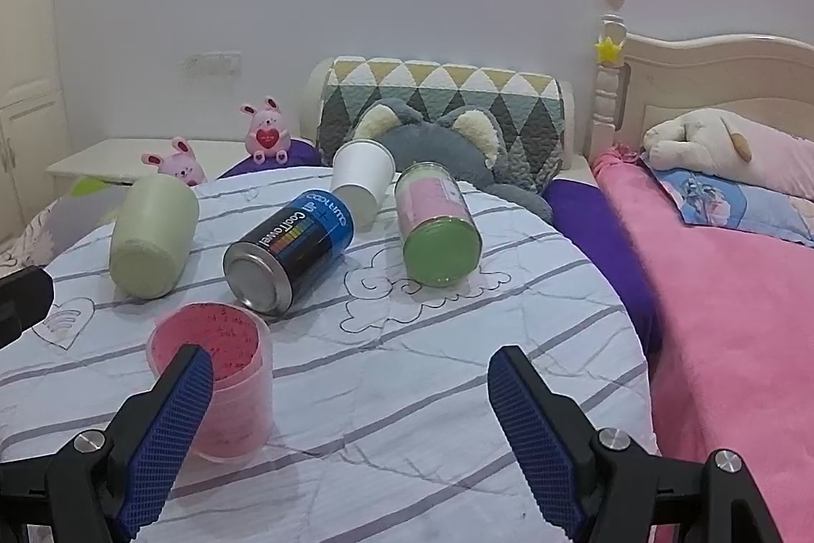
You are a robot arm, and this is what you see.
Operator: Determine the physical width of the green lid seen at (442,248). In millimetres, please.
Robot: About 64 mm across.
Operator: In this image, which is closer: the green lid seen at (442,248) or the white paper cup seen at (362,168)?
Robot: I'd say the green lid.
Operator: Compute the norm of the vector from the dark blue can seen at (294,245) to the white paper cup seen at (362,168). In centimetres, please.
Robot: Somewhere around 16.6 cm.
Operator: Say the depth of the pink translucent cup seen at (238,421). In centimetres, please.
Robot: That's 20.5 cm.
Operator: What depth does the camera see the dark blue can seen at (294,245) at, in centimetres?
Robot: I'd say 32.7 cm.
